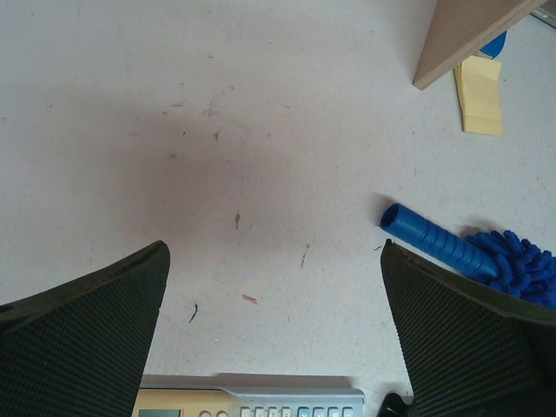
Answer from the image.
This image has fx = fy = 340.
camera depth of pixel column 176, row 134: 23.9 cm
more remote of pixel column 273, row 84 and pixel column 47, row 120: Pixel column 273, row 84
pixel column 264, row 296 depth estimate: 23.8 cm
pixel column 327, row 234 range from camera: 26.1 cm
